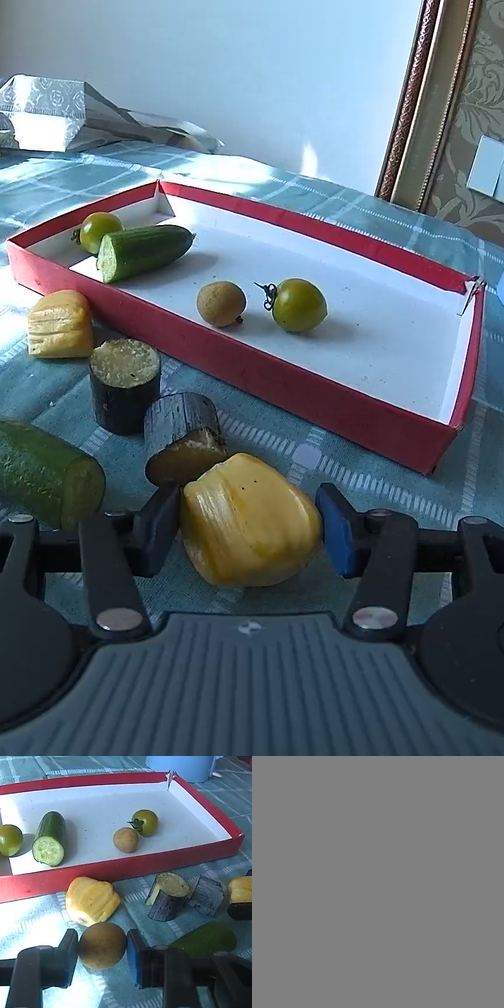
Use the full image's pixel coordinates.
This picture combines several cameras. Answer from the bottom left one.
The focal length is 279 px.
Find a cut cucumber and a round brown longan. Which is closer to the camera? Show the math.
Cut cucumber: at (50, 839), depth ≈ 27.2 cm
Round brown longan: at (102, 946), depth ≈ 13.5 cm
Depths: 13.5 < 27.2
Closer: round brown longan
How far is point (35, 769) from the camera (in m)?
0.493
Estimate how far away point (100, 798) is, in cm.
41.0
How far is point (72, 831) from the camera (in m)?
0.342
